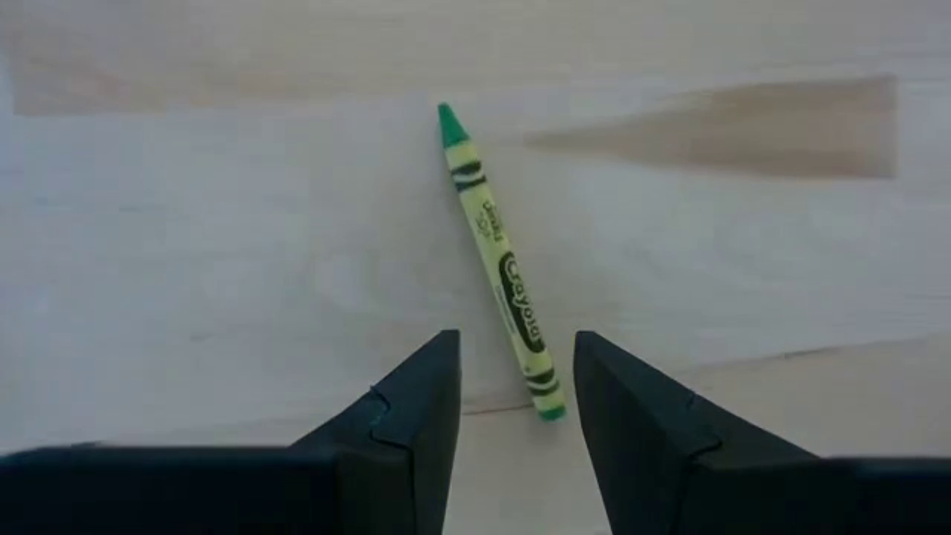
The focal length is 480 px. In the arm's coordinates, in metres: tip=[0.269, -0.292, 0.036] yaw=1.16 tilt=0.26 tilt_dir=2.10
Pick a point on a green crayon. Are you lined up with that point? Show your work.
Green crayon: pixel (501, 257)
Spot straight below the gripper: (501, 326)
Offset right in the picture: about 0.001 m
Offset up in the picture: about 0.019 m
Picture right, in the arm's axes = (cos(yaw), sin(yaw)) = (cos(1.16), sin(1.16)) = (0.399, 0.917)
Picture up, in the arm's axes = (-sin(yaw), cos(yaw)) = (-0.917, 0.399)
Move = offset right * picture right + offset up * picture up = 0.001 * (0.399, 0.917) + 0.019 * (-0.917, 0.399) = (-0.017, 0.008) m
Goal = tip + move = (0.269, -0.292) + (-0.017, 0.008) = (0.252, -0.284) m
Length of the move = sqrt((-0.017)^2 + 0.008^2) = 0.019 m
Lined up (within 0.02 m)? 0.019 < 0.02, so yes
